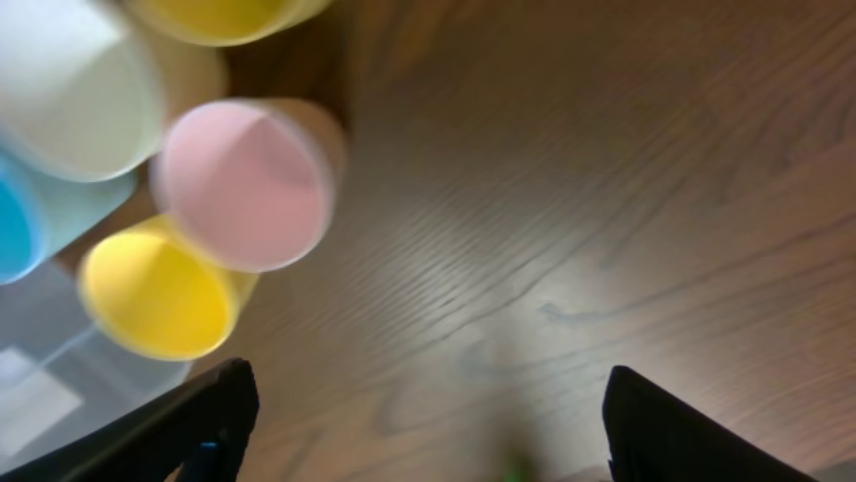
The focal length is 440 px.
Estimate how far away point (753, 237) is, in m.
0.27
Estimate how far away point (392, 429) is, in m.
0.36
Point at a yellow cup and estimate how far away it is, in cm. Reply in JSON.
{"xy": [165, 300], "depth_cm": 22.8}
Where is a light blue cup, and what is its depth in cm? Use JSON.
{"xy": [51, 208], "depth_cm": 20.3}
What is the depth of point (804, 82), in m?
0.23
